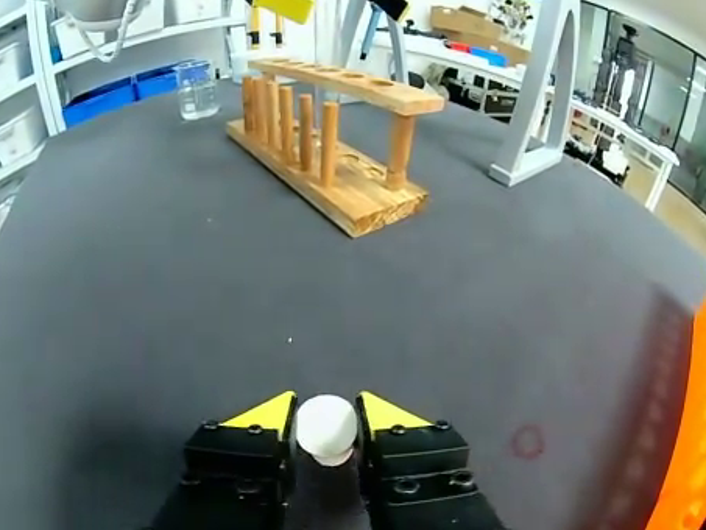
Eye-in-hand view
> Depth estimate for the spot at pixel 451,351, please. In cm, please. Roughly is fine. Number only.
15
> closest to cam between the spot at pixel 214,357 and the point located at 326,432?
point located at 326,432
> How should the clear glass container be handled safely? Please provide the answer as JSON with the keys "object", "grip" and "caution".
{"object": "clear glass container", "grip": "Hold it gently around the sides and keep it upright.", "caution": "Avoid squeezing hard or knocking it, as glass may break."}
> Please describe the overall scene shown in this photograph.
The photograph shows a dark grey work surface in a bright indoor workspace, viewed from above a black and yellow gripper that has a small white rounded object between its jaws. A wooden rack with upright pegs stands on the surface, with a clear glass container behind it. Shelves, tables and assorted equipment are visible in the background.
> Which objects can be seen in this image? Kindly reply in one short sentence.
A gripper, a white rounded object, a wooden rack, a clear glass container, blue bins, shelves and cardboard boxes are visible.
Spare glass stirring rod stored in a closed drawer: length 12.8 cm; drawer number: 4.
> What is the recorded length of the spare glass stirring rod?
12.8 cm
